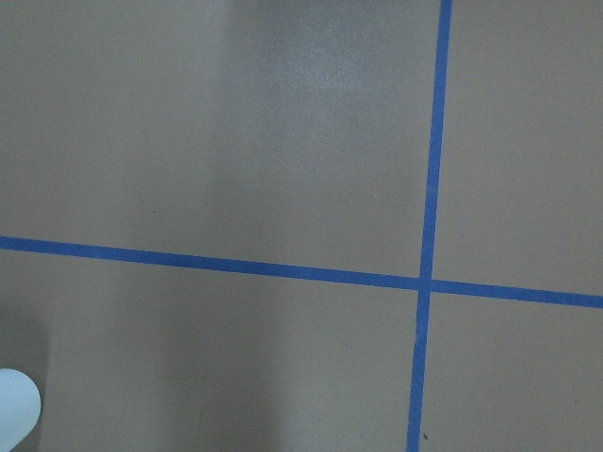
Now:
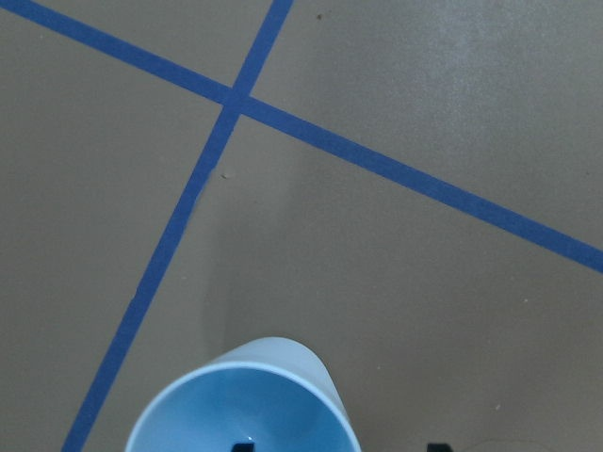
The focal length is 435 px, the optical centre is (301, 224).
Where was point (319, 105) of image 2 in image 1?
out of view
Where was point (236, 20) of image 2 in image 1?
out of view
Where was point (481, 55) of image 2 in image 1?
[75, 164]
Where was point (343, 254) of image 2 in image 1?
[27, 306]
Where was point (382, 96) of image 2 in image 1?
[24, 206]
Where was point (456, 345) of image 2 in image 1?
[108, 336]
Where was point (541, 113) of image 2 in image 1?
[118, 187]
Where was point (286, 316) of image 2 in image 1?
[4, 355]
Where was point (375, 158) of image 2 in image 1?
[30, 243]
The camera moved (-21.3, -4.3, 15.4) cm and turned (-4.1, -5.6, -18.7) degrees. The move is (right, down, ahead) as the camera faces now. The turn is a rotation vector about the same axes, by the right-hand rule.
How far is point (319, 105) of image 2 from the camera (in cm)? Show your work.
Match in image 1: out of view, so can't triangulate
Depth ~ 22.1 cm
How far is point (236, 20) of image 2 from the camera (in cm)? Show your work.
Match in image 1: out of view, so can't triangulate
Depth ~ 22.5 cm
